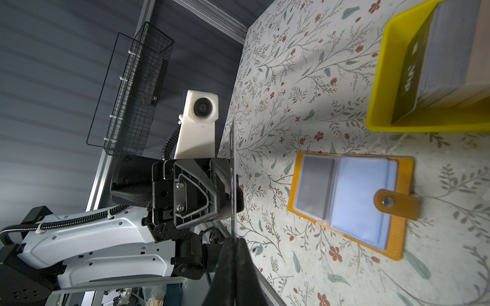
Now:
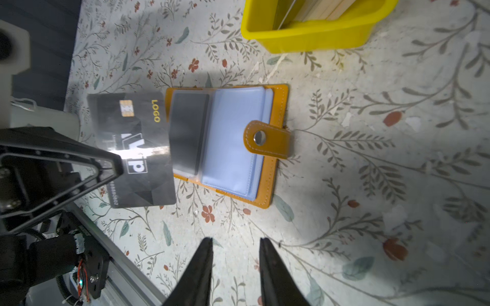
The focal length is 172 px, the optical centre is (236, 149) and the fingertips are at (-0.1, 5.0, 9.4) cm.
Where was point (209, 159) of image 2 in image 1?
[336, 209]
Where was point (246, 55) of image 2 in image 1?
[368, 131]
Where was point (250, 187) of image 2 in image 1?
[379, 239]
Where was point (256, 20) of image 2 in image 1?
[377, 117]
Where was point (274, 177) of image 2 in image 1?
[403, 234]
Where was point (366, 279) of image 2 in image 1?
out of view
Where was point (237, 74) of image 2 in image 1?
[360, 145]
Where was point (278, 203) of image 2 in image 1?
[410, 259]
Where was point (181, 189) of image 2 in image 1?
[309, 228]
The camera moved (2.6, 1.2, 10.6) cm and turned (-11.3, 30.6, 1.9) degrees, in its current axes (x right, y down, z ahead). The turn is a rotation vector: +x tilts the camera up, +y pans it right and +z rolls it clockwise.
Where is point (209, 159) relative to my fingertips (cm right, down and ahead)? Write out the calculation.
Match in image 1: (336, 209)
Lens distortion: small
With the camera's turn undone = (336, 209) rotated by (11.3, -30.6, -1.9) degrees = (234, 166)
Disparity in x = 234 - 209 = 25 px
Pixels from centre = 234 - 236 = -2 px
Depth = (focal length · move right - pixels from centre · move ahead) / disparity = (172 · 2.6 - (-2) · 10.6) / 25 = (447.2 - (-21.2)) / 25 = 468.4 / 25 = 18.7 cm
Right of the camera = (x - centre x) · depth / focal length = (209 - 236) · 18.7 / 172 = -2.9 cm
Down from the camera = (y - centre y) · depth / focal length = (159 - 149) · 18.7 / 172 = 1.1 cm
From the fingertips = (right, down, depth) - fingertips = (-2.9, 1.1, 18.7) - (-0.1, 5.0, 9.4) = (-2.8, -3.9, 9.3) cm
If I closed now, would that point be between the fingertips? no
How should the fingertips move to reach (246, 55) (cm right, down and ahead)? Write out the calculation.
Match in image 1: (368, 131)
Lens distortion: small, but non-square pixels can throw off triangulation
Depth by eye ≈ 17.8 cm
Right of the camera ≈ 1.0 cm
Down from the camera ≈ -9.2 cm
From the fingertips = (right, down, depth) - fingertips = (1.0, -9.2, 17.8) - (-0.1, 5.0, 9.4) = (1.1, -14.2, 8.4) cm
If I closed now, would that point be between the fingertips? no
